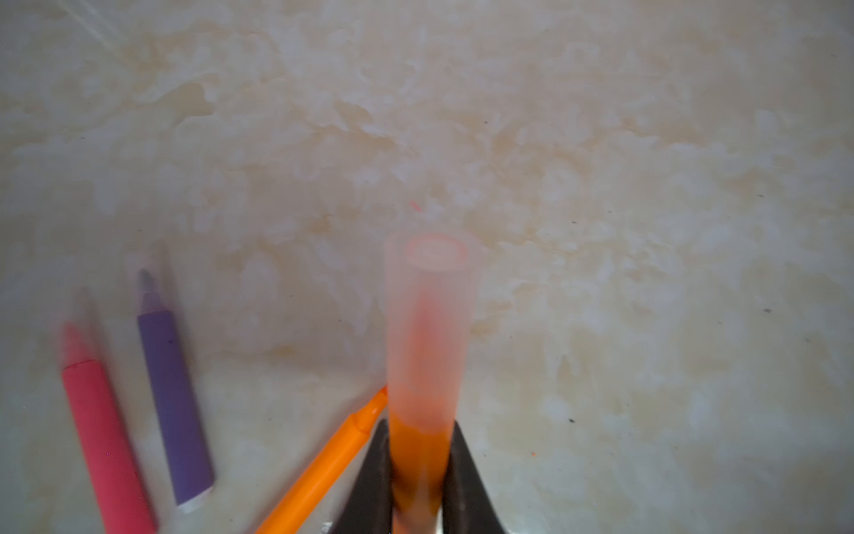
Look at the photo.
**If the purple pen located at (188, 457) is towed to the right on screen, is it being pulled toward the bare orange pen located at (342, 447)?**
yes

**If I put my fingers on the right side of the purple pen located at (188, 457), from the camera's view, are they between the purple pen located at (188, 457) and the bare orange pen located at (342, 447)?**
yes

